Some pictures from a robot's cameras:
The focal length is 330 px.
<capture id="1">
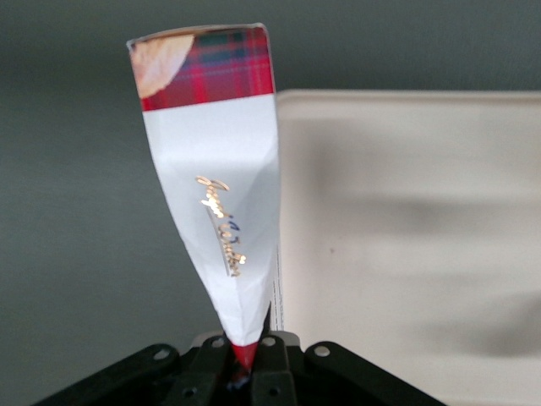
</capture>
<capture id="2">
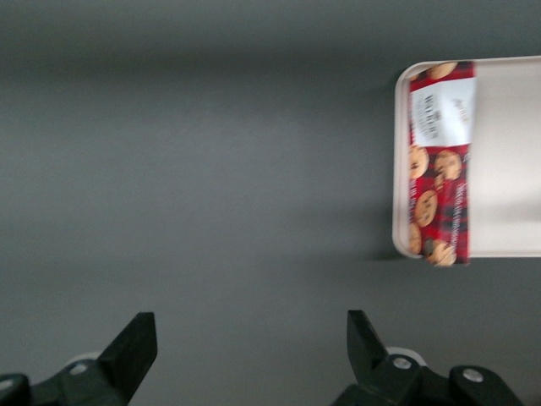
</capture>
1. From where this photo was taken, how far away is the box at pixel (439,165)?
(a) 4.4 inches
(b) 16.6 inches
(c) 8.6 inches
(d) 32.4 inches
(b)
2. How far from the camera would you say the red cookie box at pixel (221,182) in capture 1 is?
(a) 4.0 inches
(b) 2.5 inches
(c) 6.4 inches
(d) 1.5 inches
(a)
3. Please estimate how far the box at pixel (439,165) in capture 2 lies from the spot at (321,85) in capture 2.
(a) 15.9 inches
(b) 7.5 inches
(b)
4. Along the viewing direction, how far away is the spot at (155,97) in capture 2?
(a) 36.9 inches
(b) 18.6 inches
(b)
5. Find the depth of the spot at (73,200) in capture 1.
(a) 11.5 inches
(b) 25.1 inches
(a)
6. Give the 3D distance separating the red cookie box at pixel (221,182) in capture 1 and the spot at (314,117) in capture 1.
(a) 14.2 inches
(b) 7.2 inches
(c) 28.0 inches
(b)
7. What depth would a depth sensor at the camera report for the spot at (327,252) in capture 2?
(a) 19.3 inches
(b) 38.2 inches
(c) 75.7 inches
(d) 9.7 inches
(a)
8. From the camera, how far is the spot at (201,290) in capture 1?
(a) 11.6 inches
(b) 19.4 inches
(a)
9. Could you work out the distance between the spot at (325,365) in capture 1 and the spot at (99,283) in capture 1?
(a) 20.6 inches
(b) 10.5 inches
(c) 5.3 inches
(b)
